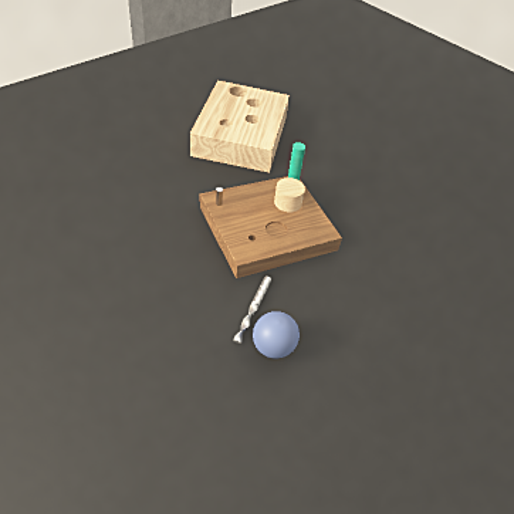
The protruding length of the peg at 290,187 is 2 cm.
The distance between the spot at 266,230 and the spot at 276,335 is 14 cm.
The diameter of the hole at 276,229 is 2 cm.
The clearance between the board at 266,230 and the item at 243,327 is 1 cm.
